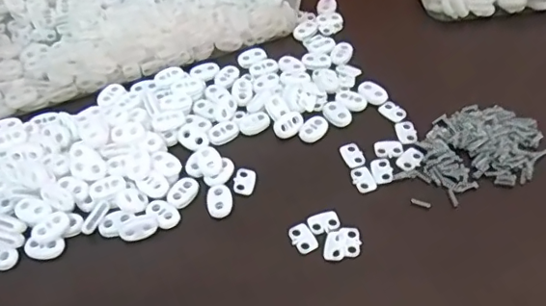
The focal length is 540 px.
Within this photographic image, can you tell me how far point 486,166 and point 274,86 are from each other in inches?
6.12

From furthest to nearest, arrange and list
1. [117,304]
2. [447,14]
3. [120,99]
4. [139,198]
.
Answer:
[447,14]
[120,99]
[139,198]
[117,304]

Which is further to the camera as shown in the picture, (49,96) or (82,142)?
(49,96)

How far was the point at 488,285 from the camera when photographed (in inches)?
11.94

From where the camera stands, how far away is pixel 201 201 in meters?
0.336

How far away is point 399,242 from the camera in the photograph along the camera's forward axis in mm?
316

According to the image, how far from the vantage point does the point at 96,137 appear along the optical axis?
0.344 meters

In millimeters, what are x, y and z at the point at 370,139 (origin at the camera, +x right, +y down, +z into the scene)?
(66, -9, 365)

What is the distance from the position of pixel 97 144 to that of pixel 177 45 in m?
0.101

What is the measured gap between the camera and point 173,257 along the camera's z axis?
316 millimetres

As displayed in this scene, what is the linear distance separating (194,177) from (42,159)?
9.8cm

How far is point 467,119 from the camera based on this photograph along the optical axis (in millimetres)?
369

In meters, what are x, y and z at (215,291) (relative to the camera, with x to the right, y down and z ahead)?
(-0.032, 0.078, 0.304)

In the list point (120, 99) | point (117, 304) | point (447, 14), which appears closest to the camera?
point (117, 304)

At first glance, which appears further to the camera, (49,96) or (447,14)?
(447,14)

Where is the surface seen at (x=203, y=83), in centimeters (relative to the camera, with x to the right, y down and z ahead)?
(-5.1, -5.1, 39.7)

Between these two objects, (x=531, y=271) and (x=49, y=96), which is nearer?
(x=531, y=271)

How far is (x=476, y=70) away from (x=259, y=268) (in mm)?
231

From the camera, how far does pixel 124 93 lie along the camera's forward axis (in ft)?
1.263

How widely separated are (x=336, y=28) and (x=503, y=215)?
0.198 m

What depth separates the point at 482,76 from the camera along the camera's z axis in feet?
1.333

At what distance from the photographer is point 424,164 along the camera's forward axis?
1.149 ft
